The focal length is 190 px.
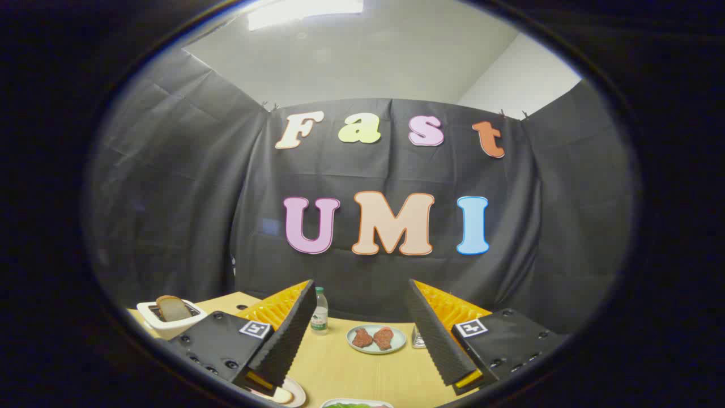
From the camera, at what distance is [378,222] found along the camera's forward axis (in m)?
0.83

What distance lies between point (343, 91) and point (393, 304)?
2435mm

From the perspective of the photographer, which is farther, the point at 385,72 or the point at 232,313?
the point at 385,72

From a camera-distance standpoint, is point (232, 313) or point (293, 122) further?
point (293, 122)

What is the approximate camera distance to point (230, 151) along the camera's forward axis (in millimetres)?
810

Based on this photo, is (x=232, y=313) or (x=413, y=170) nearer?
(x=232, y=313)

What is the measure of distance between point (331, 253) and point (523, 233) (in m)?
1.01

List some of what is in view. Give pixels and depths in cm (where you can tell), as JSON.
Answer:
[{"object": "white tray", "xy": [331, 402]}, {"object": "light plate", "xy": [376, 338], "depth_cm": 49.7}, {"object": "pale bread slice", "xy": [278, 396]}, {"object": "wooden table", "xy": [345, 368]}, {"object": "small glass", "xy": [418, 339]}, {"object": "small water bottle", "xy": [320, 311]}]

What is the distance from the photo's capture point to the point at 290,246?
2.778 feet

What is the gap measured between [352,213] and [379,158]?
34.7 cm

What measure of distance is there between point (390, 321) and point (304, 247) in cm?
58.2

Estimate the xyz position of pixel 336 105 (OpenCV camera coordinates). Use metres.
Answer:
(-0.208, -0.812, 1.035)

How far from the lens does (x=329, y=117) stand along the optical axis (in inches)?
39.75

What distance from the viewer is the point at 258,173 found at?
3.058 feet

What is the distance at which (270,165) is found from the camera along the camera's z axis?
3.100 feet

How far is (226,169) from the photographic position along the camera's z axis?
0.79 meters

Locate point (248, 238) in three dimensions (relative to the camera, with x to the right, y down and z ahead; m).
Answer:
(-0.648, 0.168, 0.854)

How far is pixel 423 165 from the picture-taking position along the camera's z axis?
88.0cm
